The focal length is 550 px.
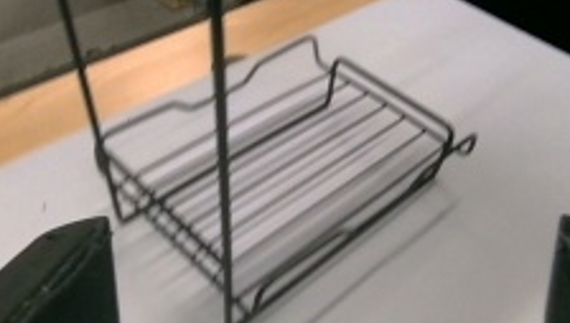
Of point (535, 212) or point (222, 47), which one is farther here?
point (535, 212)

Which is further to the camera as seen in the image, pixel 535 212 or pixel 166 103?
pixel 166 103

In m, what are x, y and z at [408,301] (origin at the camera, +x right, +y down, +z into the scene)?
(0.073, 0.083, 0.322)

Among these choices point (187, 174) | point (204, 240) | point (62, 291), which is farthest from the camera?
point (187, 174)

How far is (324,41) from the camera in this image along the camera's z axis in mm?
529

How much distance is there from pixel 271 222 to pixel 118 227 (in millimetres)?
97

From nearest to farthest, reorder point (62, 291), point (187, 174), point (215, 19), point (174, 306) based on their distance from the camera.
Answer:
point (62, 291)
point (215, 19)
point (174, 306)
point (187, 174)

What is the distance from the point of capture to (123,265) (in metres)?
0.324

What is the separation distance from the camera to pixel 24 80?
4.709 feet

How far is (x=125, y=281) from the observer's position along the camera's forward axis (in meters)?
0.316

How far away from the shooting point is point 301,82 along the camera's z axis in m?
0.475

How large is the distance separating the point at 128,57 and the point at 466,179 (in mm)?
317

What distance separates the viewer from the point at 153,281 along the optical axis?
31.7 centimetres

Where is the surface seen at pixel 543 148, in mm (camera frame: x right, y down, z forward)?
(202, -9, 439)

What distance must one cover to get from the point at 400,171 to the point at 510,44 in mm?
235

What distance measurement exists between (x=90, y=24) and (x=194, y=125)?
138.4cm

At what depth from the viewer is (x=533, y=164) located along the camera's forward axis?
1.396ft

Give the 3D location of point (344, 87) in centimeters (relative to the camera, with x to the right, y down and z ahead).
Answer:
(5.0, -6.1, 47.6)

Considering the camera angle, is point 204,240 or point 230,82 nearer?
point 204,240

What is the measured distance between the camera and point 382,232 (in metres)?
0.361

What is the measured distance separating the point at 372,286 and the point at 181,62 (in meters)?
0.290

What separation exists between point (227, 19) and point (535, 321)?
0.407 m

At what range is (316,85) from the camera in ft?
1.556
